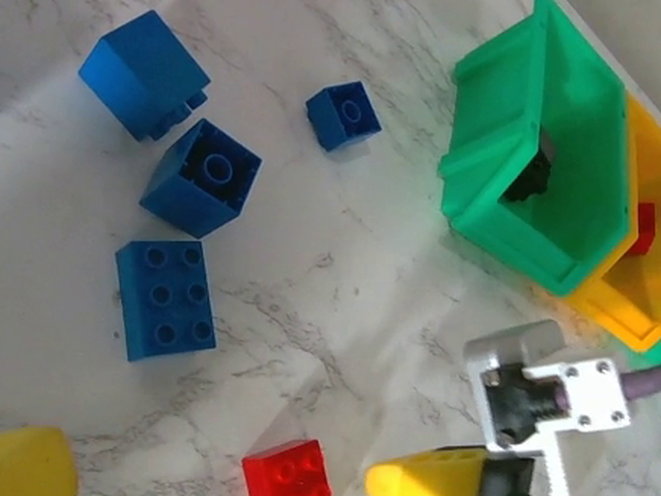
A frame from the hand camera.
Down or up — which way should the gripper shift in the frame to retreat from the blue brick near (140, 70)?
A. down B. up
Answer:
A
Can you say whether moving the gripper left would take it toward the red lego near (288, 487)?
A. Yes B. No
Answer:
A
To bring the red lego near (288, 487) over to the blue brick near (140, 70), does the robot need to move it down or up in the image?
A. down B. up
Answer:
B
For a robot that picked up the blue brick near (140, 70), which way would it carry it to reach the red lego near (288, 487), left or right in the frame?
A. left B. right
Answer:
B
